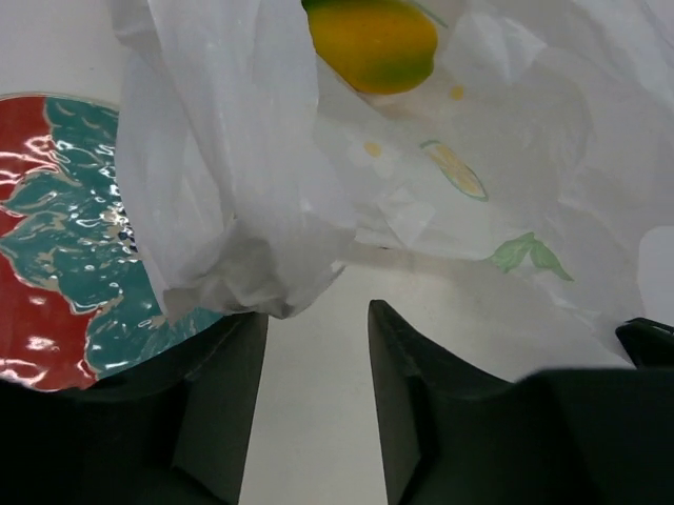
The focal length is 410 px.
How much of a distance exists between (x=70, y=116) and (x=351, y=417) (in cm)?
30.2

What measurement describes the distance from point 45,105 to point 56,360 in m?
0.16

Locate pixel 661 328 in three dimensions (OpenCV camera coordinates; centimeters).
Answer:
(17.1, 3.6, 21.1)

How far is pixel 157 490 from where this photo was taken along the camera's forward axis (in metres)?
0.07

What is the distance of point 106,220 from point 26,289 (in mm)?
63

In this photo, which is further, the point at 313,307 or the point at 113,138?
the point at 313,307

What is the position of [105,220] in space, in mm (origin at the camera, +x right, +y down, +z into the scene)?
(-151, -25, 271)

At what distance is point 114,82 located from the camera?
0.28 meters

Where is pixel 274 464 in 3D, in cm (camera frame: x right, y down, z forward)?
(-4.6, 16.3, 32.4)

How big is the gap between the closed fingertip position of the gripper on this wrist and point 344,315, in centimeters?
19.9

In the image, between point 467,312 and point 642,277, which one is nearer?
point 467,312

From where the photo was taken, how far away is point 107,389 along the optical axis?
6.9cm

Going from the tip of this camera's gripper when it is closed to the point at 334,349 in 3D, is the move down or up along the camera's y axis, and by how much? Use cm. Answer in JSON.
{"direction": "down", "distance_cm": 5.9}

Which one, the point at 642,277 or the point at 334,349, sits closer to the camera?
the point at 334,349

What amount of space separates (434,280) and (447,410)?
332 mm

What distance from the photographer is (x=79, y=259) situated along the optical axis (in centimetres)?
26.6

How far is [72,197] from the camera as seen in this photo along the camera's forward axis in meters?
0.26

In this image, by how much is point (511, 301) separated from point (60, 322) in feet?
1.26

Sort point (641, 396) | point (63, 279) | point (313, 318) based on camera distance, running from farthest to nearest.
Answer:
point (313, 318)
point (63, 279)
point (641, 396)

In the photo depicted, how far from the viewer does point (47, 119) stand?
0.25 m

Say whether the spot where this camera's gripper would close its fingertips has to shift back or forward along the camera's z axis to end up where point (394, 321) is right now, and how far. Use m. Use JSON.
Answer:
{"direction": "back", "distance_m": 0.033}

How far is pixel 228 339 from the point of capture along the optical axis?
102mm

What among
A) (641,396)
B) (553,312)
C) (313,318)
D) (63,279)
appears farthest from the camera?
(553,312)

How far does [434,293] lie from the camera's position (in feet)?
1.24

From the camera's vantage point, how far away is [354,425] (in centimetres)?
34.9

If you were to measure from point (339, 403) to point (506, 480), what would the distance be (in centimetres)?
31.4

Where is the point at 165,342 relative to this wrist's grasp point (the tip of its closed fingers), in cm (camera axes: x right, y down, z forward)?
(-10.9, 4.1, 13.2)
